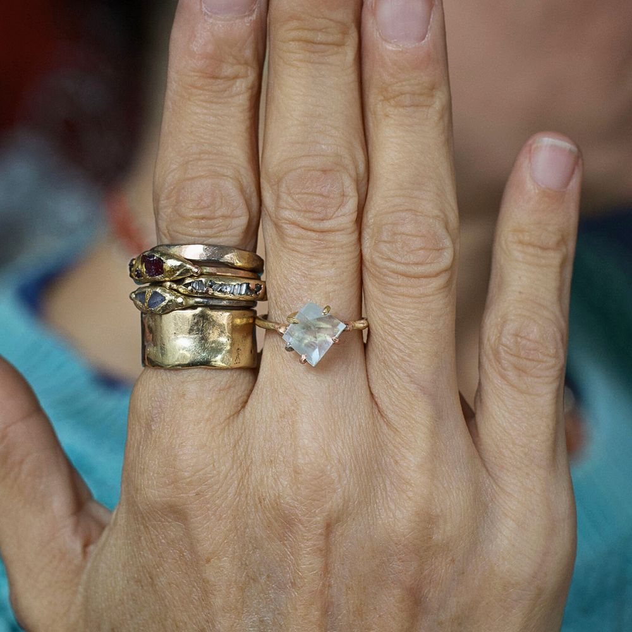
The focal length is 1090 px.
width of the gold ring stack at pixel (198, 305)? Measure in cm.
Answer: 2.5
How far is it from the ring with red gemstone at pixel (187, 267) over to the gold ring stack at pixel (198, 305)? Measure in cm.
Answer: 0.7
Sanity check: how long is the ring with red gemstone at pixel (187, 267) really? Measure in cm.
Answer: 2.2
